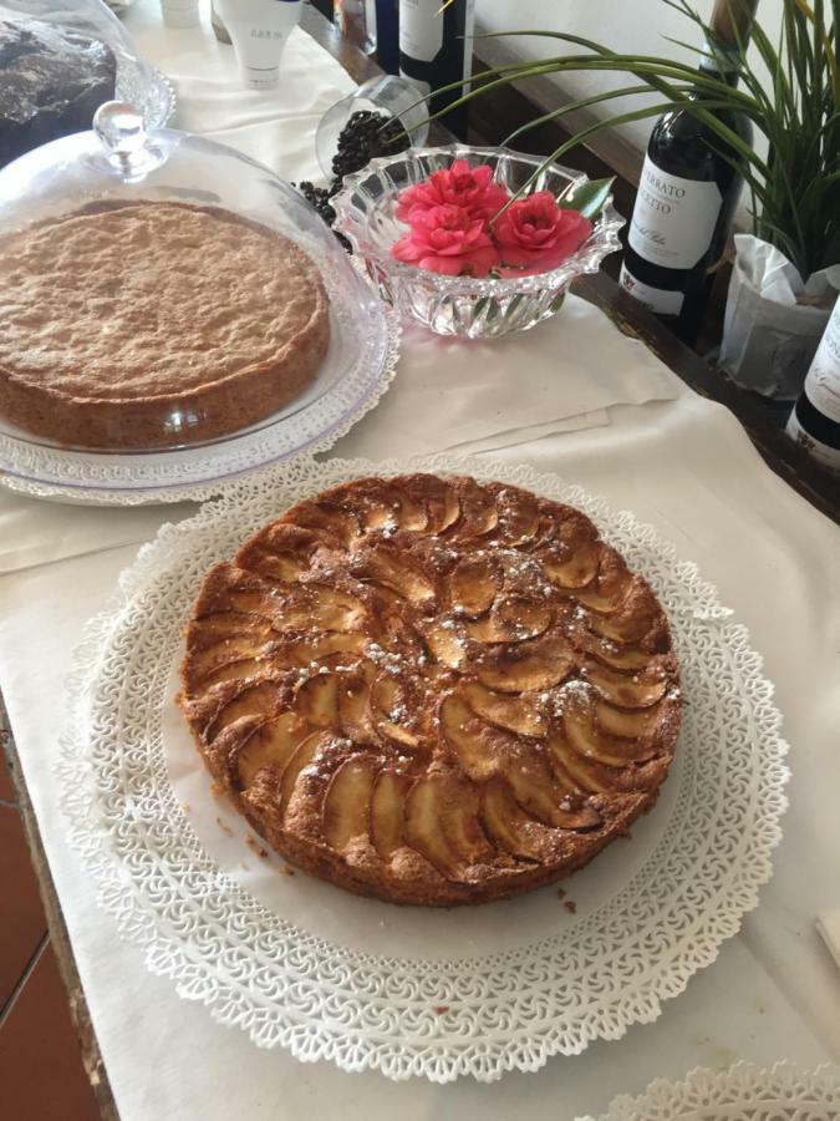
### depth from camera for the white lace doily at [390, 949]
Around 801 mm

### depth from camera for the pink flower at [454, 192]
Around 1095 mm

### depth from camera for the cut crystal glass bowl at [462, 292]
Around 1079 mm

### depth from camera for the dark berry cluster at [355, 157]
Around 1254 mm

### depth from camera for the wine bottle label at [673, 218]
Around 1105 mm

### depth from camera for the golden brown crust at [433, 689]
Around 870 mm

